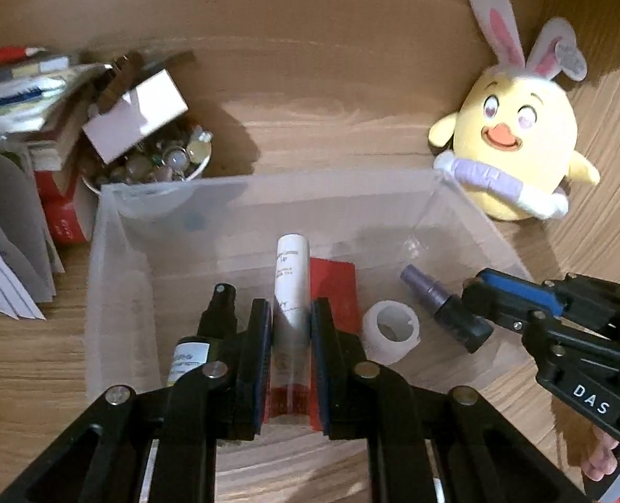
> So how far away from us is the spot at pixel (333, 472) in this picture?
roughly 6.1 inches
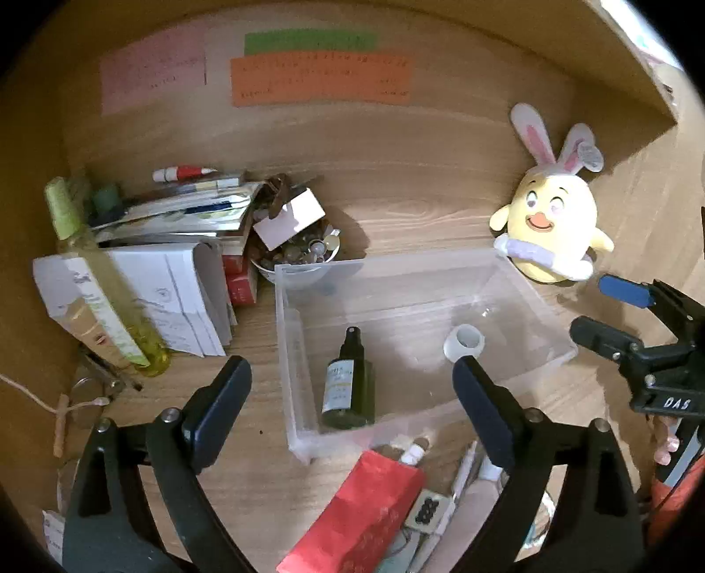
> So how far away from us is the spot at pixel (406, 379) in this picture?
roughly 9.8 inches
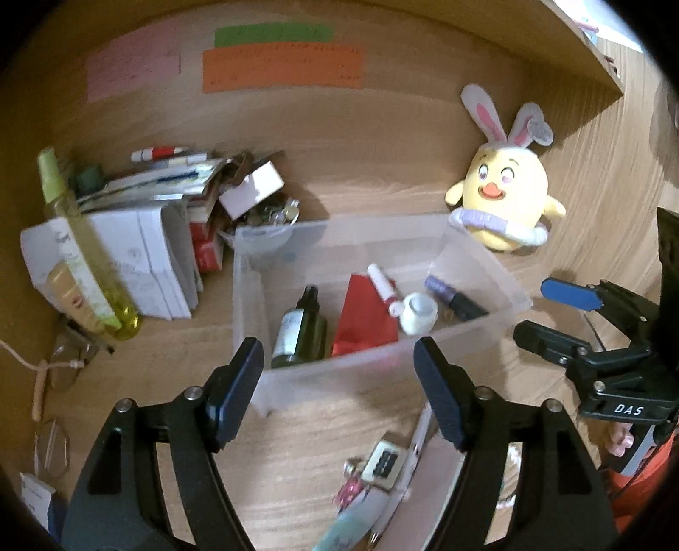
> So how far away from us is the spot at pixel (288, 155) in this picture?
roughly 12.9 inches
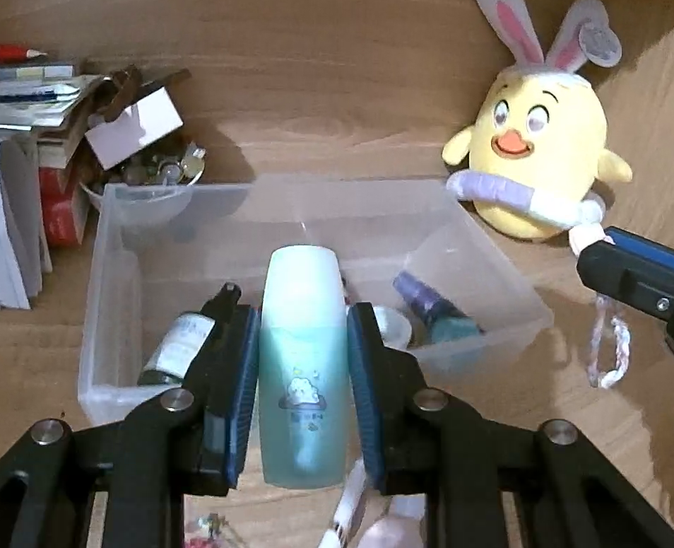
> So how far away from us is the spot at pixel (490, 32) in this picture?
roughly 15.8 inches
